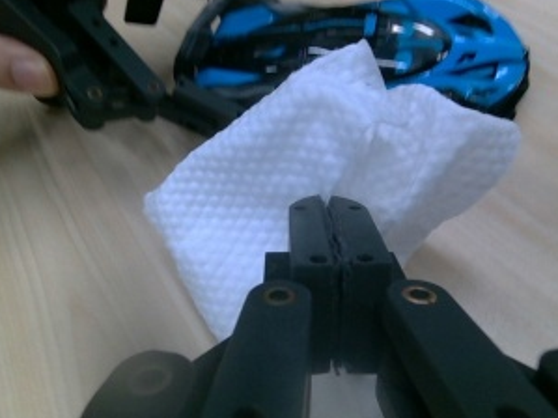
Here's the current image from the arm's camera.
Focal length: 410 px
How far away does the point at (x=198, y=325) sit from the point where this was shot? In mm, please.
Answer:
155 mm, roughly.
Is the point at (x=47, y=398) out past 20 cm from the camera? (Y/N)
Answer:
N
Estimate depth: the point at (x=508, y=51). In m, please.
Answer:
Somewhere near 0.159 m.
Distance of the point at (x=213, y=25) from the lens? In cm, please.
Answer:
The depth is 20.0 cm.
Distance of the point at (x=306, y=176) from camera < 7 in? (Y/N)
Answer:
Y
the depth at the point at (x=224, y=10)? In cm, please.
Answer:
Depth: 20.2 cm.
